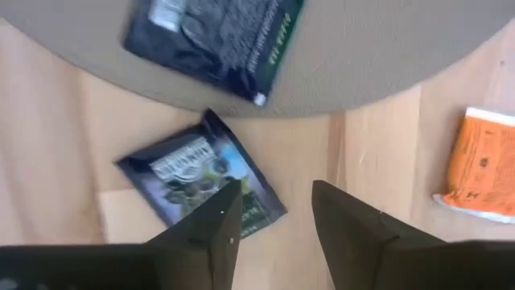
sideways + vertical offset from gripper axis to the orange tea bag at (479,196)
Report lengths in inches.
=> It's 5.0 in right and 1.1 in down.
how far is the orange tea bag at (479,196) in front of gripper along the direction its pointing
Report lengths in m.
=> Close to 0.043 m.
